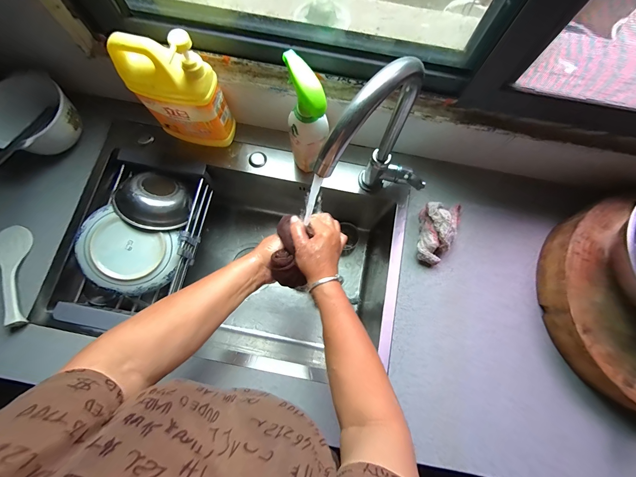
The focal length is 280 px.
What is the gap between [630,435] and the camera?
1.675ft

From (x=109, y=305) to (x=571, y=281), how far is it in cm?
90.2

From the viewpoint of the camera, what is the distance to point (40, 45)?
0.583 m

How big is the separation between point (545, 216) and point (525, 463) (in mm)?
476

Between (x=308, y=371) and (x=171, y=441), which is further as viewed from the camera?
(x=308, y=371)

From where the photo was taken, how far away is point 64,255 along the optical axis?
559 mm

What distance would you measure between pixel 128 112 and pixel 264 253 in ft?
1.576

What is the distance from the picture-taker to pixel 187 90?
452 mm

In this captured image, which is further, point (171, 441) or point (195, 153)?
point (195, 153)

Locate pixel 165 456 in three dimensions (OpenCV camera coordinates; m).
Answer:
(-0.122, 0.174, 0.226)

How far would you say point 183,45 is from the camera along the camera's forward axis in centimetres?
39.7

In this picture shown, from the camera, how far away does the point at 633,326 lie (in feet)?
1.601

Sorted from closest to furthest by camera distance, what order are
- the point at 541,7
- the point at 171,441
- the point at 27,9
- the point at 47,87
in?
the point at 171,441
the point at 541,7
the point at 27,9
the point at 47,87

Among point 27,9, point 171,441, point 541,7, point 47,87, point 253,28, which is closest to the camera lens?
point 171,441

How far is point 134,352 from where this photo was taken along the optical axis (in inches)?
12.89

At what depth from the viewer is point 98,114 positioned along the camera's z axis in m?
0.635

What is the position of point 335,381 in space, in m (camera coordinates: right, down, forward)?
(0.024, 0.194, 0.384)

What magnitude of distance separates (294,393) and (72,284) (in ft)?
1.595

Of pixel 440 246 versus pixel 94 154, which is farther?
pixel 94 154

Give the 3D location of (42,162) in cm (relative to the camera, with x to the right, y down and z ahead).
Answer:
(-57.0, -15.8, 58.7)

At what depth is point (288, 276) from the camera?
447mm

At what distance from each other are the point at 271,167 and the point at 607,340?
70.6 centimetres

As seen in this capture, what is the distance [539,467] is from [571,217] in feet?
1.528
